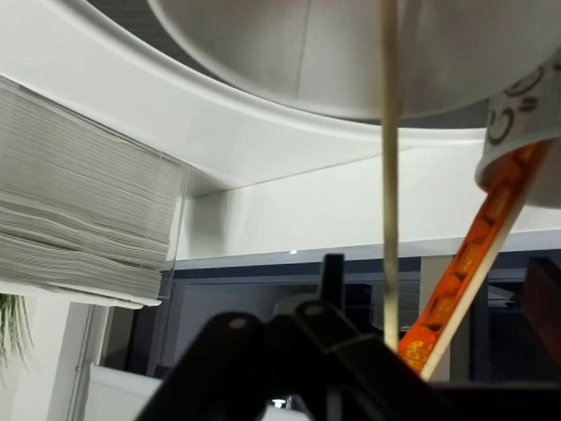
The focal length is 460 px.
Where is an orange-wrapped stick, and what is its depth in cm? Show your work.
Position in the image: (425, 340)
Edge pixels: (461, 246), (492, 263)
Size in pixels = √((492 − 461)² + (263 − 246)²) = 35 px
Physical size ≈ 1.5 cm
Depth = focal length × physical size ÷ size in pixels = 460 × 1.5 ÷ 35 = 19.7 cm
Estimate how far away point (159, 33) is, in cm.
29.5
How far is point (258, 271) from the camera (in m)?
0.947
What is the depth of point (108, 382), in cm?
102.5
